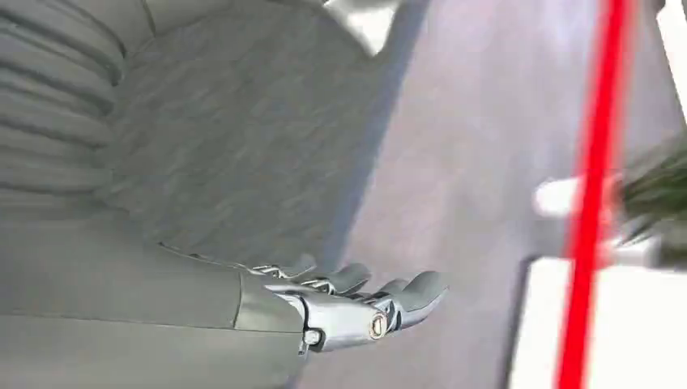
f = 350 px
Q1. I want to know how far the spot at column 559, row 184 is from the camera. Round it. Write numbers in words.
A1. two hundred sixty-six centimetres

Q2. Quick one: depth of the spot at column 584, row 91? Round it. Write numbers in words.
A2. three hundred forty-five centimetres

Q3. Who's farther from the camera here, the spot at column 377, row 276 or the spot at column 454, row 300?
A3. the spot at column 454, row 300

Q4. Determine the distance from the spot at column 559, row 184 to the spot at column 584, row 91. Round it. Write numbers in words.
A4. one hundred forty-four centimetres

